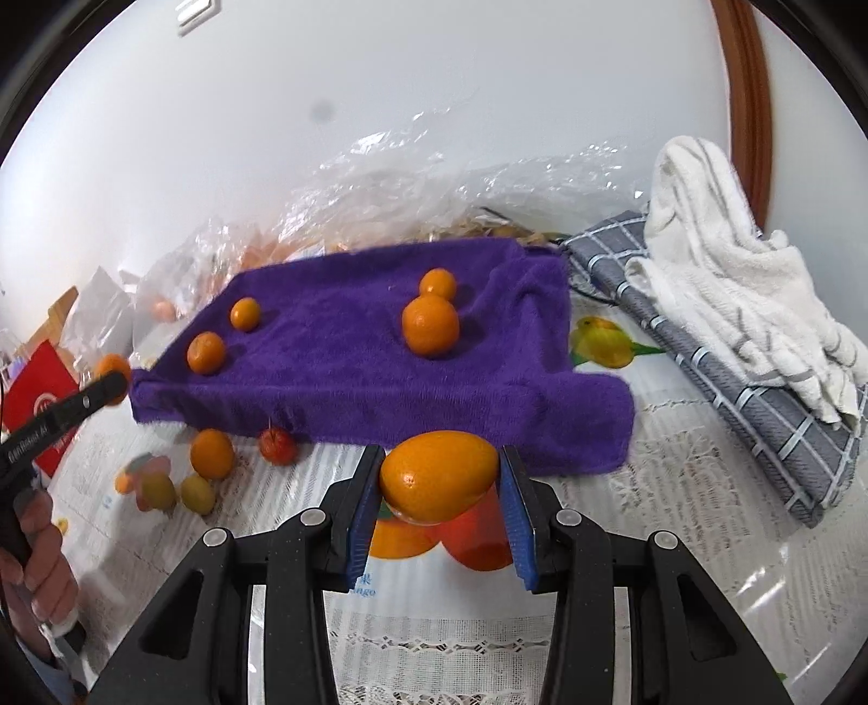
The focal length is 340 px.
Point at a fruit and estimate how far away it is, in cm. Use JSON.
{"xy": [429, 319], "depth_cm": 21.2}
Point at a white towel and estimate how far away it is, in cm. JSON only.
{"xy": [700, 206], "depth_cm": 17.6}
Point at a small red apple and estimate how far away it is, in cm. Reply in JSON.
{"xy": [278, 449], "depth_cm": 17.3}
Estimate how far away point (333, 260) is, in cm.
33.5
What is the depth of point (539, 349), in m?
0.179
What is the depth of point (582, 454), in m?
0.151
